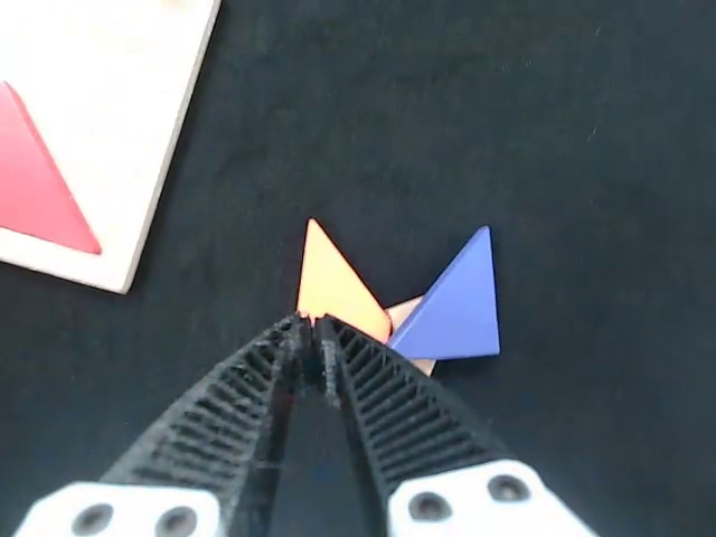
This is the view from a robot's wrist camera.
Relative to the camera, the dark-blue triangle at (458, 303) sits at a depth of 188 millimeters.
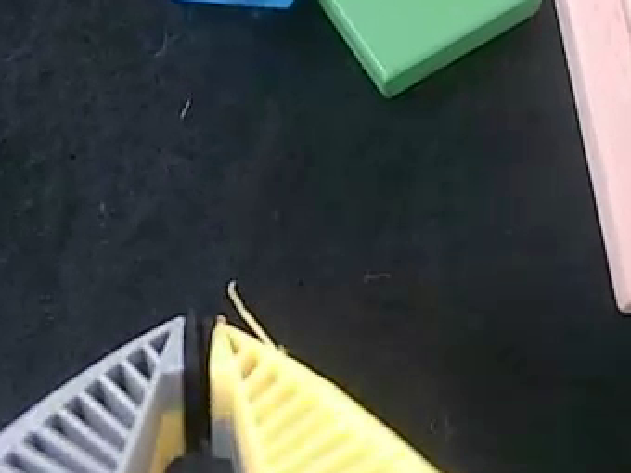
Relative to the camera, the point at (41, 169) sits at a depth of 178 millimeters.
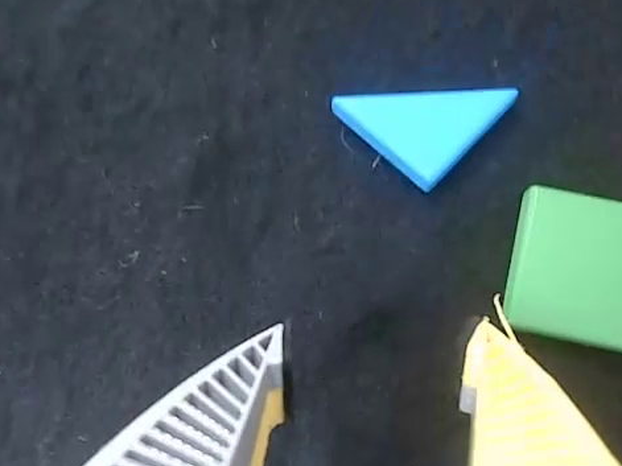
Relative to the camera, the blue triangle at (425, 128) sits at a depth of 154 millimeters.
